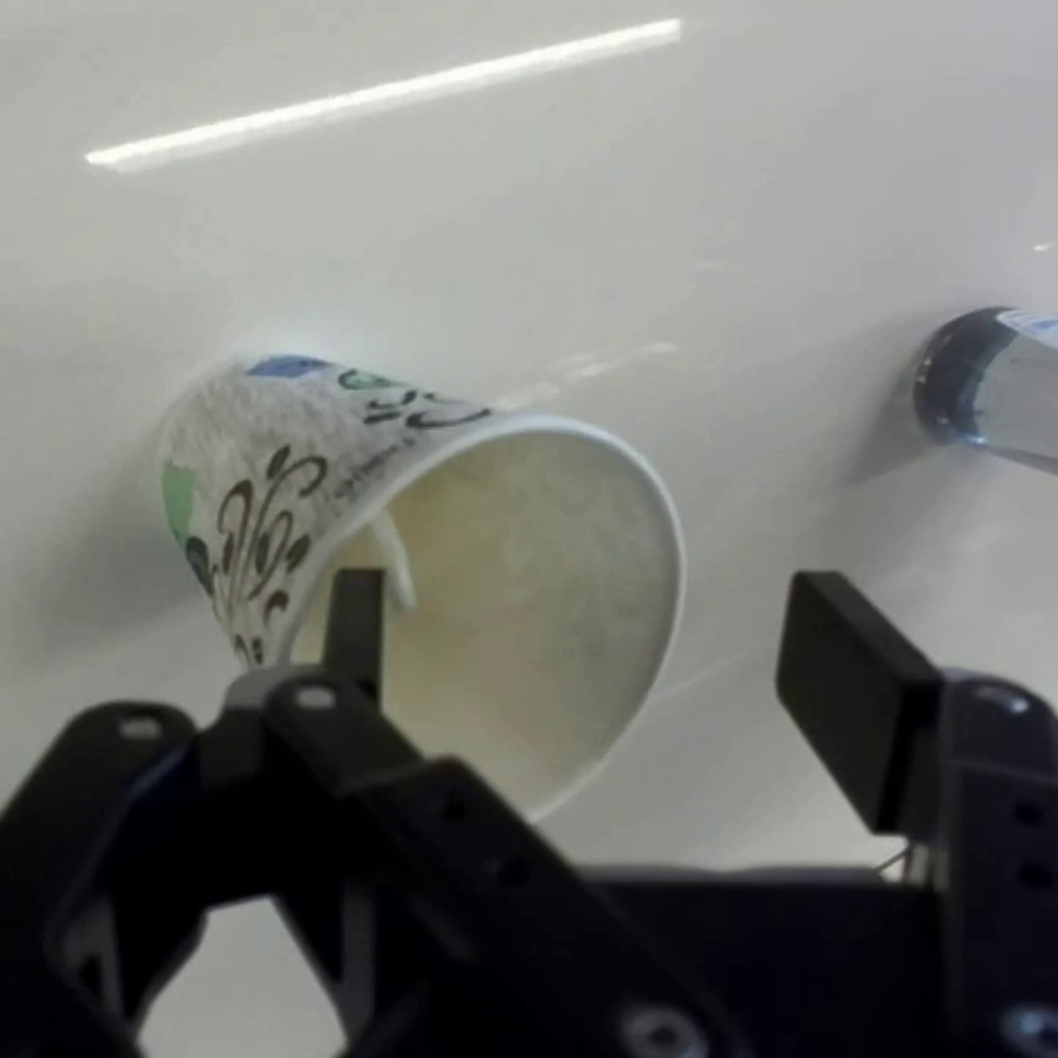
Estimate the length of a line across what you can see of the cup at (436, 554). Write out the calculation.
Physical span ≈ 13.1 cm
Edges: (169, 414), (658, 671)
Span in the image = √((658 − 169)² + (671 − 414)²) = 552 px
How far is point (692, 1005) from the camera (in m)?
0.071
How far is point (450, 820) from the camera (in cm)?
9.3
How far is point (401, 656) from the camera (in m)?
0.255
